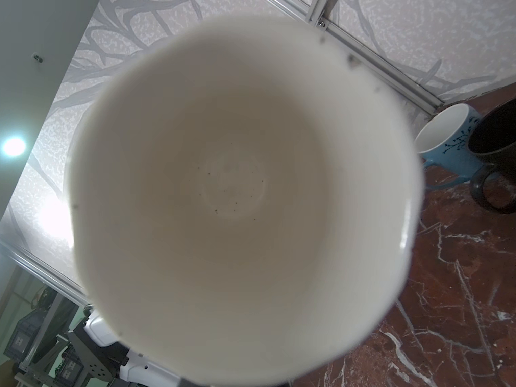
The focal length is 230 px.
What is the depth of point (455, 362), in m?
0.276
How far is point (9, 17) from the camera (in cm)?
135.9
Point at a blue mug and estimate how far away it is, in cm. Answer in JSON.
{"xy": [440, 142], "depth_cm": 35.3}
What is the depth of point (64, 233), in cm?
75.1
